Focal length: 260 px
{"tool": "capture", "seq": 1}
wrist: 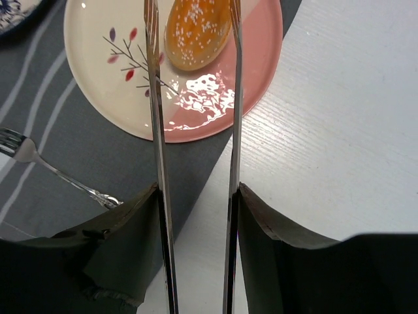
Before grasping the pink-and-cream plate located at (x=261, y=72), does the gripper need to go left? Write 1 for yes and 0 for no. 0
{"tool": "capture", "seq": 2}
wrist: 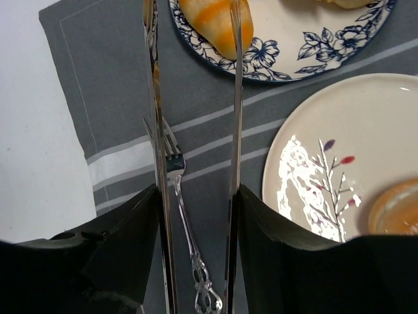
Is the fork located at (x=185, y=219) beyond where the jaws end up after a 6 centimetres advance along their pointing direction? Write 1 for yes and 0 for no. 0
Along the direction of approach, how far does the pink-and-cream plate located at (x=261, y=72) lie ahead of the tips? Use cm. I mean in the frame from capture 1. ~14.4 centimetres
